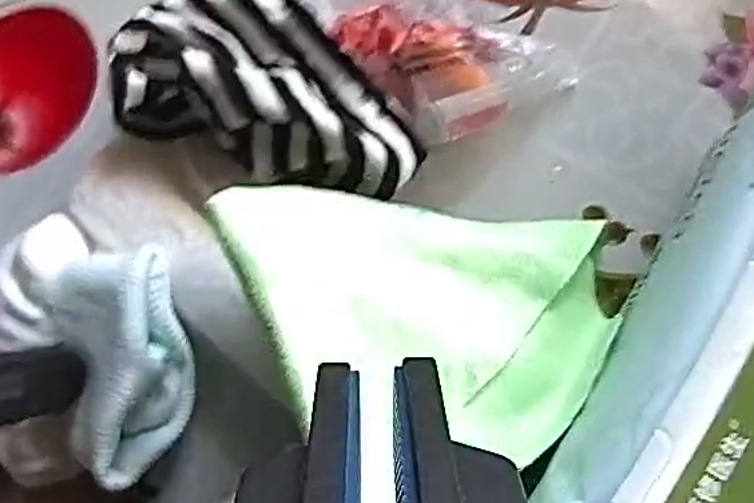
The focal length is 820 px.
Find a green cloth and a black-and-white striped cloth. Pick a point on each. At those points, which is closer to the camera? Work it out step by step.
Green cloth: at (354, 280), depth: about 17.1 cm
Black-and-white striped cloth: at (243, 68), depth: about 21.0 cm
Depths: 17.1 < 21.0
Closer: green cloth
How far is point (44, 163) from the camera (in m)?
0.260
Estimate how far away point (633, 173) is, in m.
0.228
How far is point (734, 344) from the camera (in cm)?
14.6
